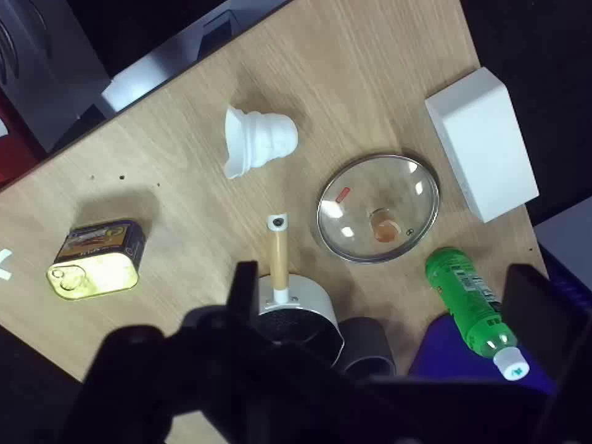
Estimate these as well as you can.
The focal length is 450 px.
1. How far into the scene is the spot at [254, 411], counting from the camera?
~3.8 inches
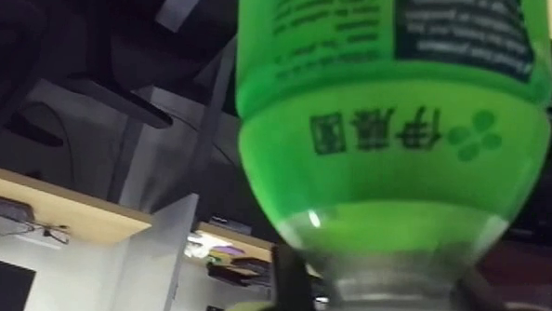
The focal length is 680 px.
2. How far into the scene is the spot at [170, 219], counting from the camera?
~85.0 inches
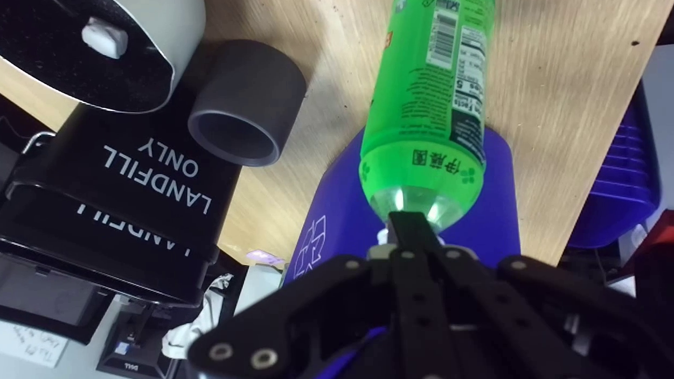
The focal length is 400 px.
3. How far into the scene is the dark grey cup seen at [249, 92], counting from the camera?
~13.0 inches
